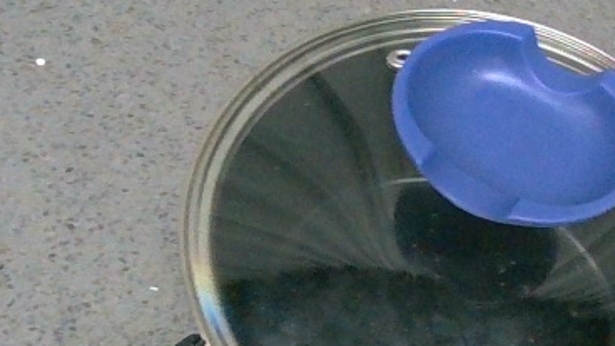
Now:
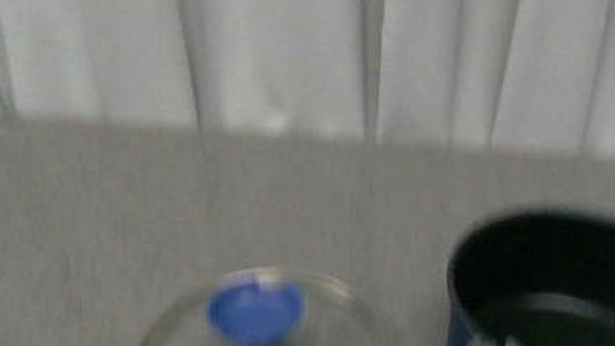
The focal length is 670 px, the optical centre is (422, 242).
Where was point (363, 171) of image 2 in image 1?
out of view
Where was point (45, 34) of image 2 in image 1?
out of view
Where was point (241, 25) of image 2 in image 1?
out of view
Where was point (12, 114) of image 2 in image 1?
out of view
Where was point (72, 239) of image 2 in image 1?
out of view
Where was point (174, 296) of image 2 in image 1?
out of view
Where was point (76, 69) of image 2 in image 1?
out of view
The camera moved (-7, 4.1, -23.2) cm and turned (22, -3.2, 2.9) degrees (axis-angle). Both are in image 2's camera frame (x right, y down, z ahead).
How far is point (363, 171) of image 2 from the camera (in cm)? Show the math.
In image 1: out of view, so can't triangulate
Depth by eye ≈ 67.7 cm
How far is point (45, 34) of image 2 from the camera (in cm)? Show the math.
In image 1: out of view, so can't triangulate
Depth by eye ≈ 67.8 cm
